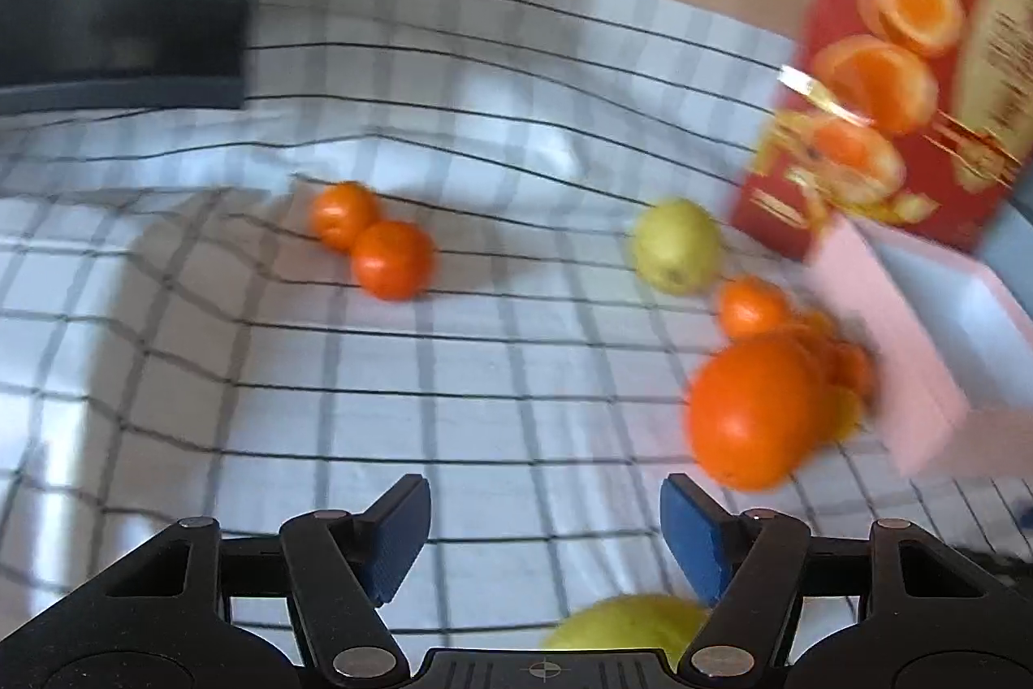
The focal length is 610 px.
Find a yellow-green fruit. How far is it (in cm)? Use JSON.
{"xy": [676, 244], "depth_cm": 35.4}
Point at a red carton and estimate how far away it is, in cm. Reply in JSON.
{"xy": [921, 61], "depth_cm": 34.7}
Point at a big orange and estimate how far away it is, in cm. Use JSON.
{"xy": [753, 413], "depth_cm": 24.9}
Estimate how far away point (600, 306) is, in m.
0.364
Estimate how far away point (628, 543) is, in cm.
25.0
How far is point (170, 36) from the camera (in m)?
0.240
